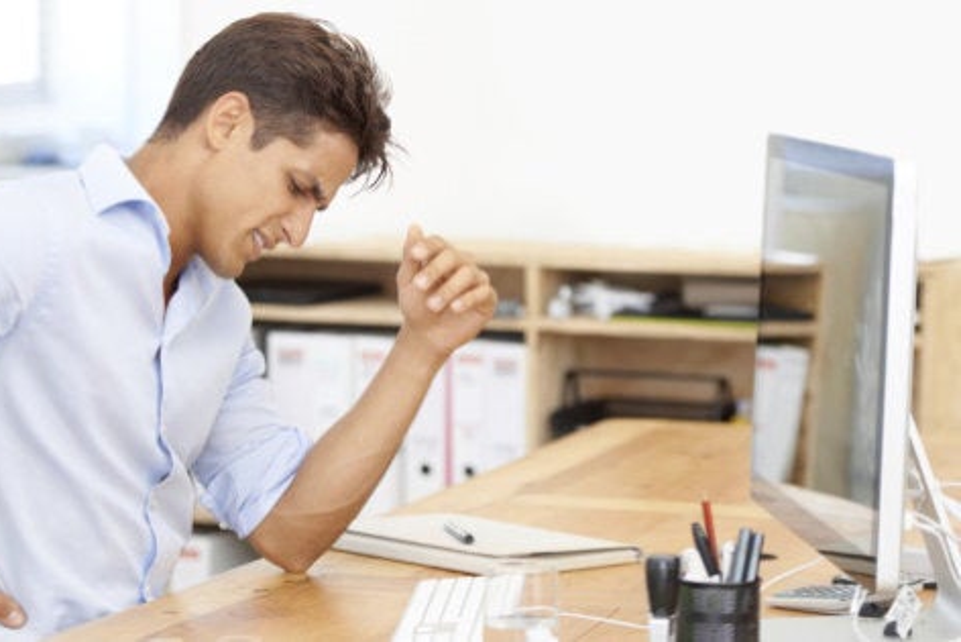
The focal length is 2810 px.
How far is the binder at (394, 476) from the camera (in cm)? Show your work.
Edges: (374, 336), (383, 514)
Real size across the view ≈ 32.2 cm
Size in the image = sqrt((383 - 374)^2 + (514 - 336)^2) = 178 px
Depth = focal length * real size / size in the image = 2810 * 32.2 / 178 = 508.3 cm
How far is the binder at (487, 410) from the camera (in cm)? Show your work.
Edges: (478, 339), (478, 475)
Real size across the view ≈ 24.2 cm
Size in the image = 475 - 339 = 136 px
Depth = focal length * real size / size in the image = 2810 * 24.2 / 136 = 500.0 cm
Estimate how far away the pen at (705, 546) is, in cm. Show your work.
Edges: (694, 522), (717, 576)
Real size across the view ≈ 5.2 cm
Size in the image = sqrt((717 - 694)^2 + (576 - 522)^2) = 59 px
Depth = focal length * real size / size in the image = 2810 * 5.2 / 59 = 247.7 cm
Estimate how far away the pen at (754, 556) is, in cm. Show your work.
Edges: (760, 532), (747, 582)
Real size across the view ≈ 4.5 cm
Size in the image = sqrt((760 - 747)^2 + (582 - 532)^2) = 52 px
Depth = focal length * real size / size in the image = 2810 * 4.5 / 52 = 243.2 cm
